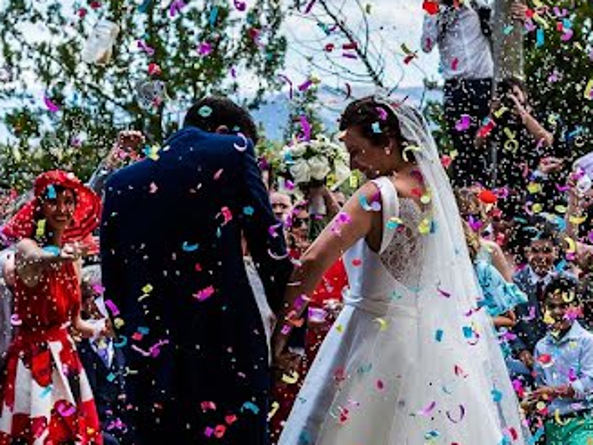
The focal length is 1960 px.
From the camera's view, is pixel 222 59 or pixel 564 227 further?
pixel 222 59

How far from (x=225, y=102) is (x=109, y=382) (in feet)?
11.2

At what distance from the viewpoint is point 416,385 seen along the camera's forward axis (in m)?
6.45

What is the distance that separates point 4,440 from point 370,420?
251cm

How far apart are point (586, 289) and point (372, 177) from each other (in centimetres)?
311

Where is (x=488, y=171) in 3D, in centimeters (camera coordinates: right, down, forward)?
(116, -31, 1188)

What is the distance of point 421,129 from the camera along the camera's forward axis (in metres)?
6.67

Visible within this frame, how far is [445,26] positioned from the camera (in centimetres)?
1177

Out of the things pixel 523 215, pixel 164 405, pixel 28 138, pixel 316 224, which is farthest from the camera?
pixel 28 138

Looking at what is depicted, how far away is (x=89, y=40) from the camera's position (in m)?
10.9

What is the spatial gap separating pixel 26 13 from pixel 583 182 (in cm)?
1007

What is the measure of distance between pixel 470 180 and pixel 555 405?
118 inches

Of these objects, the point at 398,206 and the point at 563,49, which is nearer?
the point at 398,206

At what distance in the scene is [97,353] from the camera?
971cm

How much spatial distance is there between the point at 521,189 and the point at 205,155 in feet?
18.6

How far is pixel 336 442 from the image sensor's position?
644 centimetres

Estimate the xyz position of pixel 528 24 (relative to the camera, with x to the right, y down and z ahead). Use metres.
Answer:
(1.55, -1.32, 13.12)

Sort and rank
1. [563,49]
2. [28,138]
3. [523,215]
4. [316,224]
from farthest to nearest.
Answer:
1. [28,138]
2. [563,49]
3. [523,215]
4. [316,224]

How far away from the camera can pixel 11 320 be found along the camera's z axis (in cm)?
889

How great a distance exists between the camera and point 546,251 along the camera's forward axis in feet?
31.9

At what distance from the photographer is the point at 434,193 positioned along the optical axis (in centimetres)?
658

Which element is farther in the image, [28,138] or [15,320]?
[28,138]

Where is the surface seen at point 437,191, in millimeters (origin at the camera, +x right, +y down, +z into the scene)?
(475, -104, 6604)
